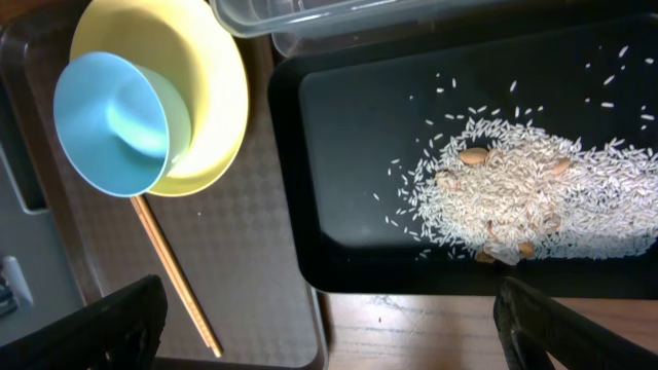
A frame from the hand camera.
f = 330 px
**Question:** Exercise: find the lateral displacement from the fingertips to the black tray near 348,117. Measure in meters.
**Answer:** Maybe 0.017 m right.

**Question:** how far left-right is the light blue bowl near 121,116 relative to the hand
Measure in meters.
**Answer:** My estimate is 0.202 m left.

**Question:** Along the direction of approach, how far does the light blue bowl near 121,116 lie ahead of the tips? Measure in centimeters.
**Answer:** 25.0 cm forward.

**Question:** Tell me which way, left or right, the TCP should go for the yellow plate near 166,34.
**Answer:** Left!

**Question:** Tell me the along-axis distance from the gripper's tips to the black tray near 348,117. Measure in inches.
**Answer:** Roughly 7.8 in.

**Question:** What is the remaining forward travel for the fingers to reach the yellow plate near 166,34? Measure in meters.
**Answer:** Approx. 0.247 m.

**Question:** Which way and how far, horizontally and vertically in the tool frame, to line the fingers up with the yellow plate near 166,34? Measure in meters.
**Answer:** Go 0.143 m left and 0.070 m up.

